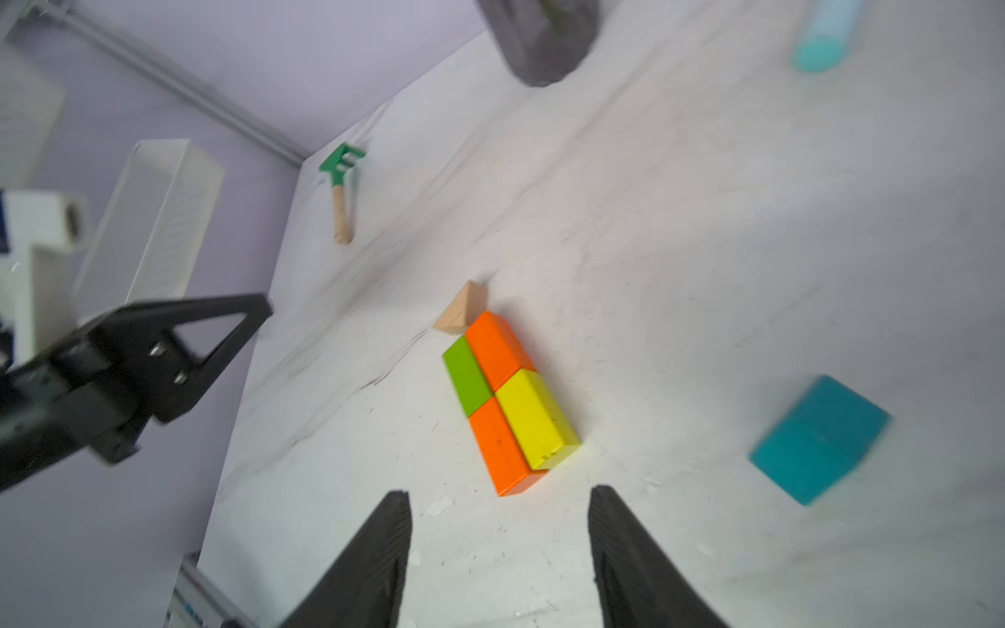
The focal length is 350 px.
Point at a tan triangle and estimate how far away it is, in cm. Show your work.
Pixel: (466, 308)
Opposite edges: (447, 332), (483, 286)
Size in the image = √((483 − 447)² + (332 − 286)²) = 58 px
Real size ≈ 5.2 cm
Distance from the camera = focal length × real size / size in the image = 350 × 5.2 / 58 = 31.4 cm
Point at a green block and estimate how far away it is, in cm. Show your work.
Pixel: (462, 365)
Opposite edges: (451, 346), (480, 406)
Size in the image = √((480 − 451)² + (406 − 346)²) = 67 px
Real size ≈ 5.8 cm
Distance from the camera = focal length × real size / size in the image = 350 × 5.8 / 67 = 30.3 cm
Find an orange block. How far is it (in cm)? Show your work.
Pixel: (511, 474)
Opposite edges: (474, 413), (526, 488)
Size in the image = √((526 − 474)² + (488 − 413)²) = 91 px
Real size ≈ 6.3 cm
Distance from the camera = focal length × real size / size in the image = 350 × 6.3 / 91 = 24.2 cm
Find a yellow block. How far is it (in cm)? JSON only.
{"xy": [542, 430], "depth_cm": 24.1}
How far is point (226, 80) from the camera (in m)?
0.622
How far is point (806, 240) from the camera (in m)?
0.209
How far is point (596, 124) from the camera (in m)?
0.322
